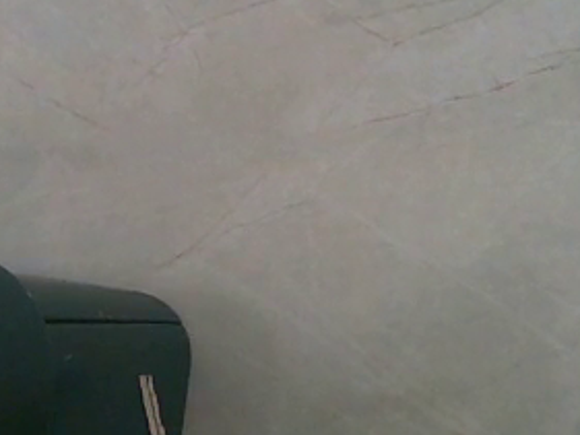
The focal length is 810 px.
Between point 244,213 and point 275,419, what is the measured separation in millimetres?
37

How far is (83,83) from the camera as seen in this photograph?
16.0cm

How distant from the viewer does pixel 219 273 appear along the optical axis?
5.90 inches

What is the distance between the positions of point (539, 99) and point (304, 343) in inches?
2.27

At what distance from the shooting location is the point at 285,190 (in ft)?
0.49

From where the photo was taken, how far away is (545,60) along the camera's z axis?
0.14 m

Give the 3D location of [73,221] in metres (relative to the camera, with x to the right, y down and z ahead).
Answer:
(-0.043, 0.001, 0.156)

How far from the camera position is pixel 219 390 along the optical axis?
147 millimetres

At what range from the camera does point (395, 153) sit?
0.15m

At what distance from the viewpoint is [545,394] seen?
0.453 ft

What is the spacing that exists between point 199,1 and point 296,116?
3.1 centimetres

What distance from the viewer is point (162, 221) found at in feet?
0.50

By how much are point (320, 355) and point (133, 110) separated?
5.9 centimetres

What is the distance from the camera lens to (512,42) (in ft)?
0.48

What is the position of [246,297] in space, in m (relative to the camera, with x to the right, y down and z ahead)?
(-0.008, 0.015, 0.149)

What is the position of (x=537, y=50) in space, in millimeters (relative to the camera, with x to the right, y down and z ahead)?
(42, -29, 145)

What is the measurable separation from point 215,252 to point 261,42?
4.1cm
